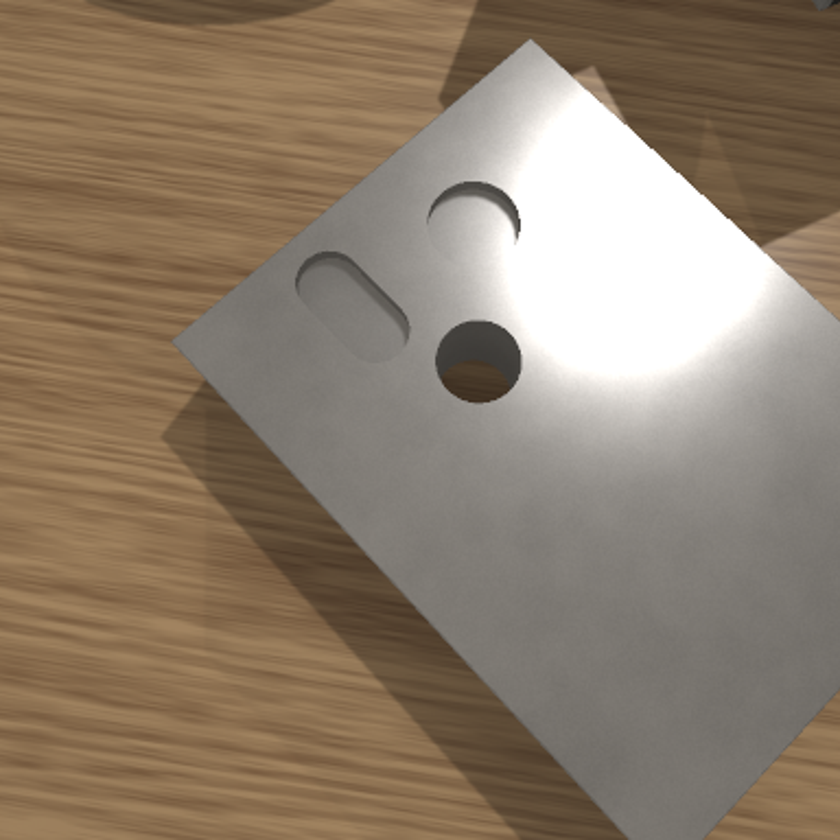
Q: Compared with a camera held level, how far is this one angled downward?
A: 77°.
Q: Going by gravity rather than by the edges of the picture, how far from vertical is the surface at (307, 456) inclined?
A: 90°.
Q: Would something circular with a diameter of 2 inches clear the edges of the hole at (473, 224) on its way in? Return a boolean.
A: False
